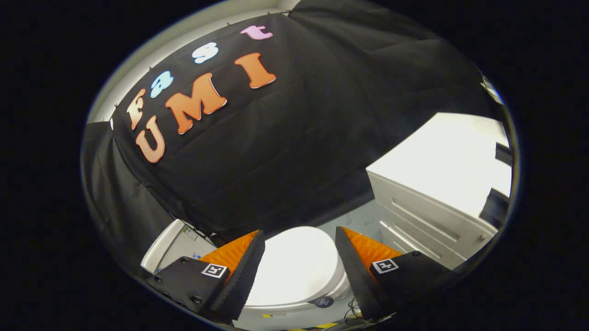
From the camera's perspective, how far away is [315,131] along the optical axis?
2.815 feet

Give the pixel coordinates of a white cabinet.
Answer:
(432,216)

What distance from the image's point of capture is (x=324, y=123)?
84.5 cm

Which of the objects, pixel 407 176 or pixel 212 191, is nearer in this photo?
pixel 407 176

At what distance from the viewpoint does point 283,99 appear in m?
0.766

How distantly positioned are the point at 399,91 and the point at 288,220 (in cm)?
127.3

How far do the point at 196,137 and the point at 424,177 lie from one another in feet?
3.383

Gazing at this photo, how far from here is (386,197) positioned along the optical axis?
1.021 feet

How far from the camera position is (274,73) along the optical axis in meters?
0.696

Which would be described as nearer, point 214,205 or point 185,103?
point 185,103

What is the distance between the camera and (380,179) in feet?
0.967

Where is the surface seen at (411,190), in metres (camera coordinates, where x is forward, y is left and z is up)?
(0.202, -0.191, -0.037)

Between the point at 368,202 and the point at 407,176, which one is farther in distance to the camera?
the point at 368,202

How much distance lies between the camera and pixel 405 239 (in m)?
0.277

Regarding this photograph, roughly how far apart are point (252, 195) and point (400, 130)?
1.082m

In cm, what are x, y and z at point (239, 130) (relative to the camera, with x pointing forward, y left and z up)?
(78.3, 33.5, 26.6)

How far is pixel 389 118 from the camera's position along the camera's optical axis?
76.8 cm

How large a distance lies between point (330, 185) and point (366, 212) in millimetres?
347

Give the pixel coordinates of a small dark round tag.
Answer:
(323, 302)
